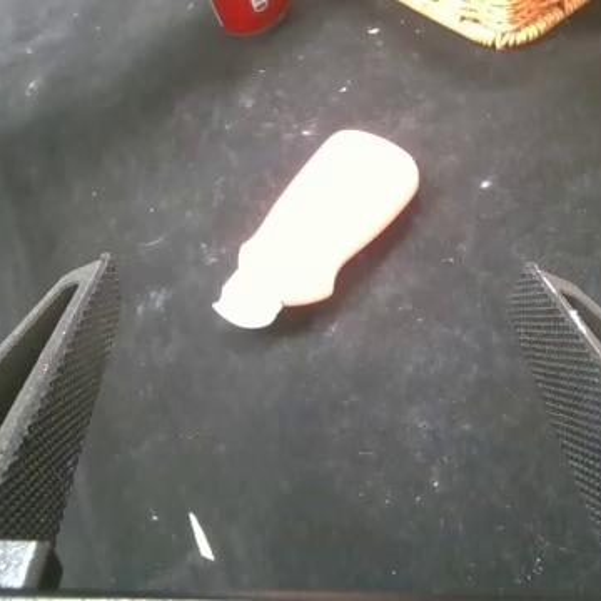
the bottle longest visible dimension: 118 mm
